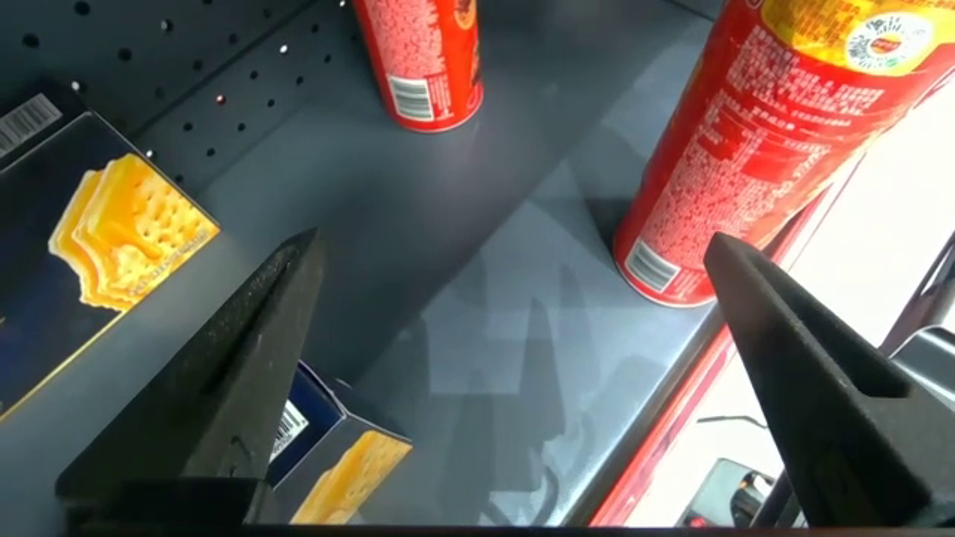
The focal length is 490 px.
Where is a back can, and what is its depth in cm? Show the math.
Pixel: (426, 60)
Edge pixels: (372, 67), (479, 60)
Apparent size = √((479 - 372)² + (67 - 60)²) = 107 px
Real size ≈ 6.3 cm
Distance = focal length · real size / apparent size = 490 · 6.3 / 107 = 28.9 cm
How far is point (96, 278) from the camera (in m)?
0.26
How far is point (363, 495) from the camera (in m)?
0.23
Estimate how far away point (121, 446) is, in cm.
6.7
